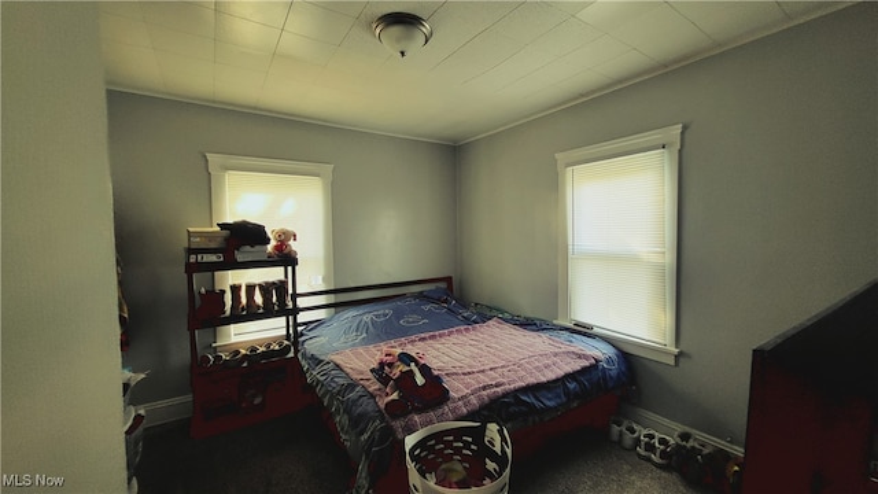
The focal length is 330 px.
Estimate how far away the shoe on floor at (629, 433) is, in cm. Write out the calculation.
Endpoints: (632, 421), (626, 448)
True span ≈ 18.1 cm
Span in pixels = √((632 − 626)² + (448 − 421)²) = 28 px
Distance from the camera = focal length × true span ÷ span in pixels = 330 × 18.1 ÷ 28 = 213.3 cm
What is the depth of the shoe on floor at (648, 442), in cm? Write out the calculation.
Endpoints: (650, 429), (643, 459)
True span ≈ 19.4 cm
Span in pixels = √((650 − 643)² + (459 − 429)²) = 31 px
Distance from the camera = focal length × true span ÷ span in pixels = 330 × 19.4 ÷ 31 = 206.5 cm
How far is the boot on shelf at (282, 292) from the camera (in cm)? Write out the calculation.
Endpoints: (280, 279), (282, 309)
True span ≈ 23.7 cm
Span in pixels = √((282 − 280)² + (309 − 279)²) = 30 px
Distance from the camera = focal length × true span ÷ span in pixels = 330 × 23.7 ÷ 30 = 260.7 cm
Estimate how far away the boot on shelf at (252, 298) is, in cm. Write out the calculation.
Endpoints: (252, 282), (252, 313)
True span ≈ 23.9 cm
Span in pixels = 313 − 282 = 31 px
Distance from the camera = focal length × true span ÷ span in pixels = 330 × 23.9 ÷ 31 = 254.4 cm
